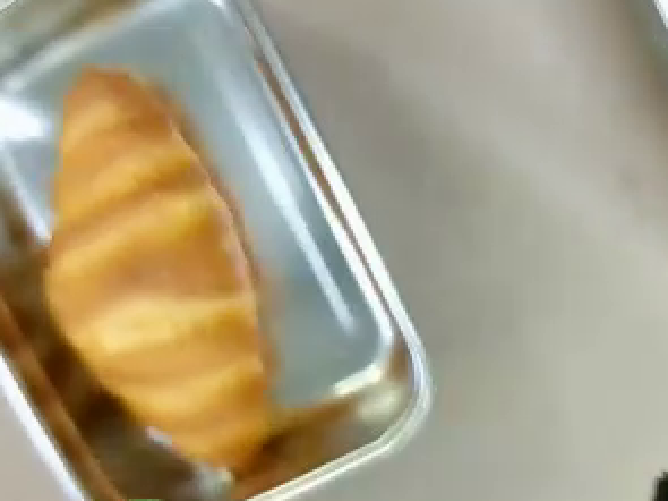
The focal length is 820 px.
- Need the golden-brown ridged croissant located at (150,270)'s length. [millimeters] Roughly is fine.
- About 130 mm.
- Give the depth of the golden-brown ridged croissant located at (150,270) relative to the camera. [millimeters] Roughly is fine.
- About 251 mm.
